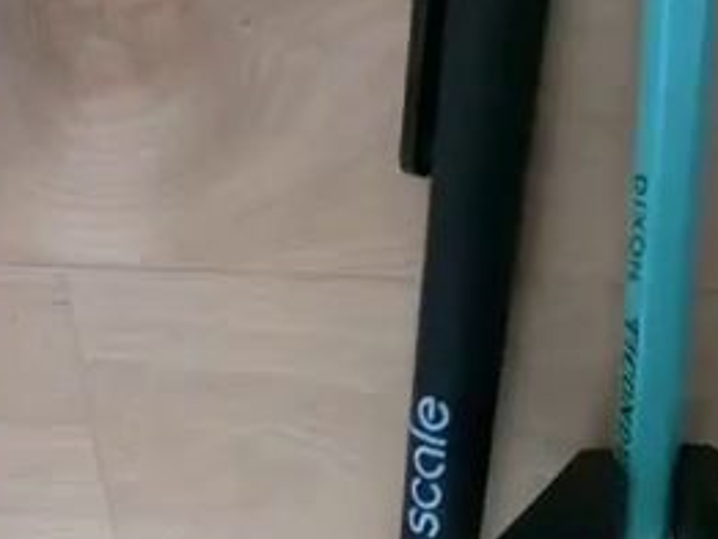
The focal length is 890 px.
- How far away from the viewer does the point at (557,240) sit in m? Leave out the unit.
= 0.100
- Which one's further back, the point at (702,56) or the point at (155,158)?
= point at (155,158)
- How far is the point at (133,122) from where the picture was taken in m? Leave out the unit.
= 0.112
- What's the camera's distance to the point at (37,152) in m? Leave out the unit.
= 0.117
- The point at (37,152) to the point at (133,122), how far in m? Leave out the unit.
= 0.013
- camera to the point at (149,224) distance pls
In m, please. Leave out the unit.
= 0.115
- Tell me how far into the scene the point at (441,232) sits, measured from the camera. In m, please. Leave out the unit.
= 0.099
